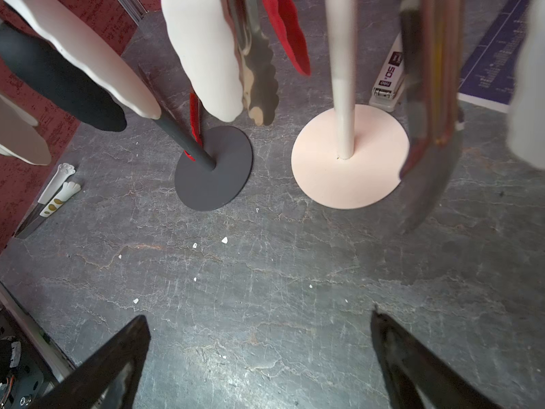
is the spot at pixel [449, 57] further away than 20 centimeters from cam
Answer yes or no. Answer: no
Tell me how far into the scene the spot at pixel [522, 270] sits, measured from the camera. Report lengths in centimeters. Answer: 22.0
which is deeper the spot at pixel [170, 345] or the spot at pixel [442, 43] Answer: spot at pixel [170, 345]
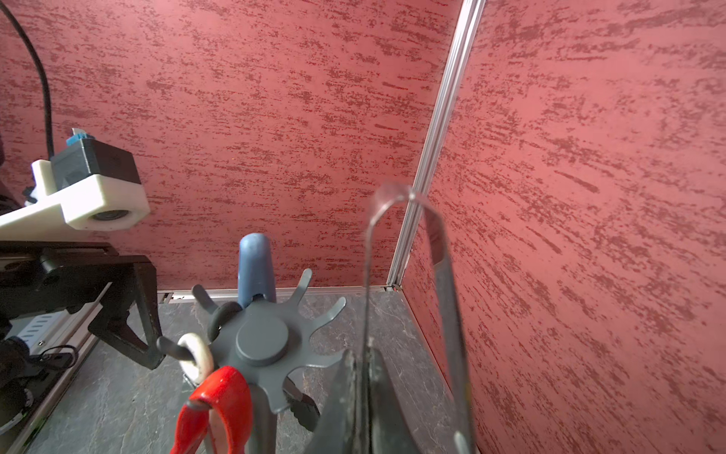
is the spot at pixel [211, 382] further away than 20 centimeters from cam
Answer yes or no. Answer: no
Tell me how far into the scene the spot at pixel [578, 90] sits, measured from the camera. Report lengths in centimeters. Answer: 34.0
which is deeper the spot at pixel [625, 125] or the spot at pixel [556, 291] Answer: spot at pixel [556, 291]
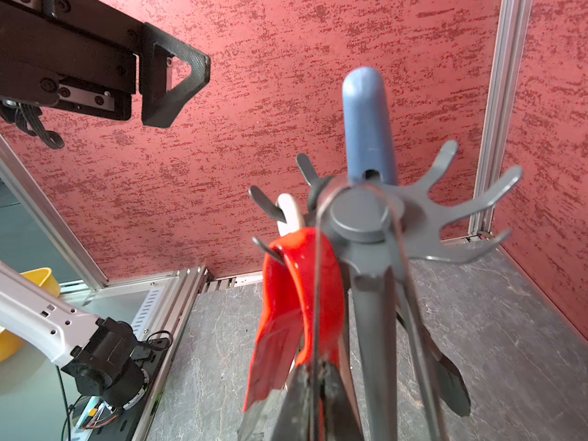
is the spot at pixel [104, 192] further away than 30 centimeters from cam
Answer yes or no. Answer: yes
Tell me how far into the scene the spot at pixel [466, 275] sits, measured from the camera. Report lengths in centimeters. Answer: 56.6
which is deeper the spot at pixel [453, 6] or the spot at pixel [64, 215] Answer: spot at pixel [64, 215]
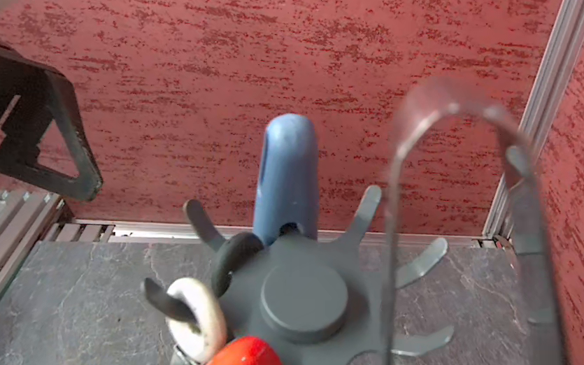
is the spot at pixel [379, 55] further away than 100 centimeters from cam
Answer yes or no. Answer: no
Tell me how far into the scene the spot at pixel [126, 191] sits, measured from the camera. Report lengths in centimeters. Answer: 80.4
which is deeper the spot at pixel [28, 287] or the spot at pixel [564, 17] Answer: spot at pixel [28, 287]
